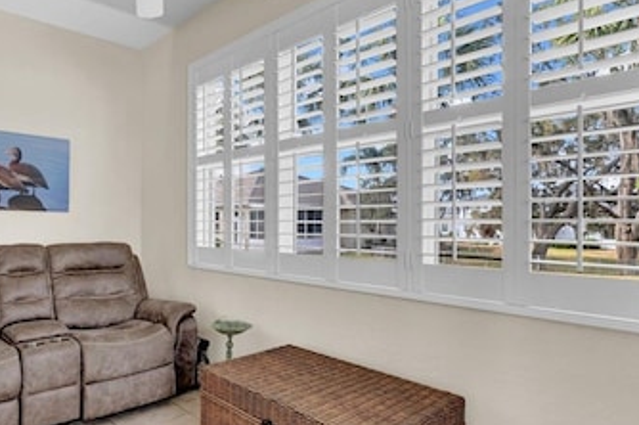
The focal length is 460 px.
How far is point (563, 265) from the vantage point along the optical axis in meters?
1.77

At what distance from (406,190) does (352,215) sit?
0.34m

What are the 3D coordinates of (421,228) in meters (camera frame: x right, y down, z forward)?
(0.44, 0.08, 2.13)

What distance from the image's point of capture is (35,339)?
8.38 ft

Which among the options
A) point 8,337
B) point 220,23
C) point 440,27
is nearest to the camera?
point 440,27

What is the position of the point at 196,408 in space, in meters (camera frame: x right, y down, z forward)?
(-0.84, 1.32, 2.95)

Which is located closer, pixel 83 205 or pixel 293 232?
pixel 293 232

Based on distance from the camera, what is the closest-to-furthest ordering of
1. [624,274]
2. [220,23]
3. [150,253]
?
[624,274], [220,23], [150,253]

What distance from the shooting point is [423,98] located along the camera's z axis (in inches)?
84.2

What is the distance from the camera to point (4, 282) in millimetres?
2949

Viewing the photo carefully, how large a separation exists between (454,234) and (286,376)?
0.98m

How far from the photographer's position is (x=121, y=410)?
2738mm

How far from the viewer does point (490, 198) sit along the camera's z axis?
195cm

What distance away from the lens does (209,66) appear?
11.1 ft

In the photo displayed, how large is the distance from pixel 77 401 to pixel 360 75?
2.44 meters

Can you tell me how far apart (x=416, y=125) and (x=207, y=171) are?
1.78 meters

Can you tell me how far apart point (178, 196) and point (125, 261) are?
0.70 meters

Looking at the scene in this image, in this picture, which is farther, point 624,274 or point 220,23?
point 220,23

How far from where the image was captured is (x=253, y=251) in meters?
3.00

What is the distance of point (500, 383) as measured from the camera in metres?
1.92

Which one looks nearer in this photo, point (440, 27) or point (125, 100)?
point (440, 27)

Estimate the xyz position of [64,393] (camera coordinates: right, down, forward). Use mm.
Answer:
(-1503, 1061, 2486)

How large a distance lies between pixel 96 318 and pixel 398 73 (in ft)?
8.58
